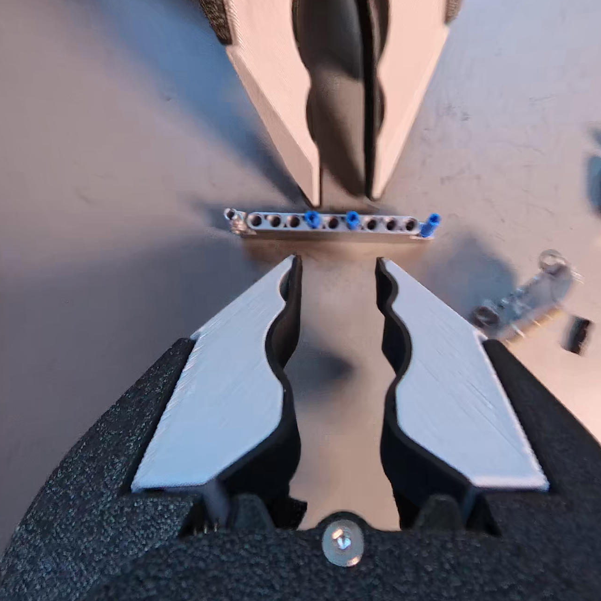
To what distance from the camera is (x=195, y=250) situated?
0.180 meters

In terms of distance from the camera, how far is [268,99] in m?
0.127

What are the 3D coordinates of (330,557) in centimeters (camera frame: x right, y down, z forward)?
(0.5, 3.5, 5.1)

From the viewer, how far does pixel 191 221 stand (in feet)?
0.594

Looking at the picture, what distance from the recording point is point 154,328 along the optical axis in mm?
179

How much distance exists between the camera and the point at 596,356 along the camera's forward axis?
150 mm

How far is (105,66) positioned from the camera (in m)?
0.194

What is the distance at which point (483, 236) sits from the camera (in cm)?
16.2

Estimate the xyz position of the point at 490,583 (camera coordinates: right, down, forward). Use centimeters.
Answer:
(2.5, 3.6, 4.5)

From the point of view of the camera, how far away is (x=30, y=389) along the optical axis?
18.3cm

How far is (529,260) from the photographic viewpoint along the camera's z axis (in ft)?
0.518

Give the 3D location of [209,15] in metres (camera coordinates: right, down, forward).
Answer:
(-0.025, -0.082, 0.113)
